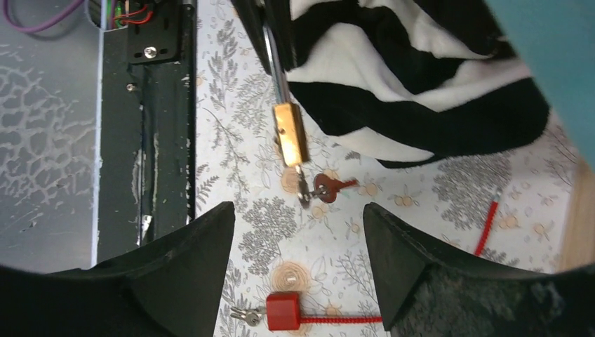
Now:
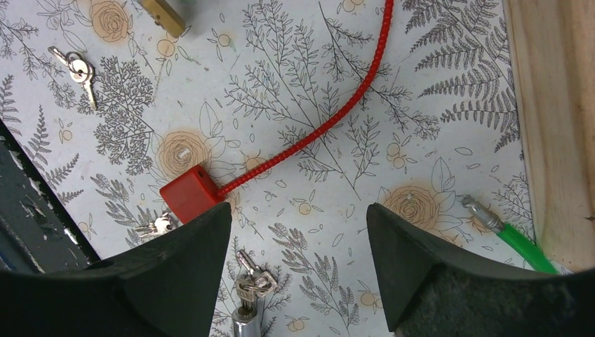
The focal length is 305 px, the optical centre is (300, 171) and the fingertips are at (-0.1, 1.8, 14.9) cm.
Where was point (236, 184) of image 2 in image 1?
[315, 320]
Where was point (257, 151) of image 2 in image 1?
[339, 305]
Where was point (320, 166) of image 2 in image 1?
out of view
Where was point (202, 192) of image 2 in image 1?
[293, 315]
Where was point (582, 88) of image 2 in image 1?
out of view
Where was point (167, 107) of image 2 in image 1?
[297, 245]
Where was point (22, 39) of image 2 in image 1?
[237, 162]
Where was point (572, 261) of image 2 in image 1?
out of view
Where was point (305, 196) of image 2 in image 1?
out of view
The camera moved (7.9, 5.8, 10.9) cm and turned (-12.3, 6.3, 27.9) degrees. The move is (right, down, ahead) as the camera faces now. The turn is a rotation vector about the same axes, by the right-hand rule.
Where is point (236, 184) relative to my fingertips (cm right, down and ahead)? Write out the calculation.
In image 1: (315, 320)
Lens distortion: small
With the camera's turn undone = (315, 320) rotated by (12.3, -6.3, -27.9) degrees = (330, 233)
Shift in x = 330 − 236 = 94 px
Pixels from centre = 330 − 300 = 30 px
Depth = (focal length × move right − pixels from centre × move ahead) ÷ shift = (305 × 7.9 − 30 × 10.9) ÷ 94 = (2409.5 − 327) ÷ 94 = 2082.5 ÷ 94 = 22.2 cm
Right of the camera = (x − centre x) × depth ÷ focal length = (236 − 300) × 22.2 ÷ 305 = -4.7 cm
Down from the camera = (y − centre y) × depth ÷ focal length = (184 − 171) × 22.2 ÷ 305 = 0.9 cm
Offset = (right, down, depth) − fingertips = (-4.7, 0.9, 22.2) − (-0.1, 1.8, 14.9) = (-4.6, -0.9, 7.3) cm
Between the fingers? no
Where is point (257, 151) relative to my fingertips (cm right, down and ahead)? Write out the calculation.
In image 1: (339, 305)
Lens distortion: small
With the camera's turn undone = (339, 305) rotated by (12.3, -6.3, -27.9) degrees = (344, 210)
Shift in x = 344 − 257 = 87 px
Pixels from centre = 344 − 300 = 44 px
Depth = (focal length × move right − pixels from centre × move ahead) ÷ shift = (305 × 7.9 − 44 × 10.9) ÷ 87 = (2409.5 − 479.6) ÷ 87 = 1929.9 ÷ 87 = 22.2 cm
Right of the camera = (x − centre x) × depth ÷ focal length = (257 − 300) × 22.2 ÷ 305 = -3.1 cm
Down from the camera = (y − centre y) × depth ÷ focal length = (151 − 171) × 22.2 ÷ 305 = -1.5 cm
Offset = (right, down, depth) − fingertips = (-3.1, -1.5, 22.2) − (-0.1, 1.8, 14.9) = (-3.0, -3.3, 7.3) cm
Between the fingers? no
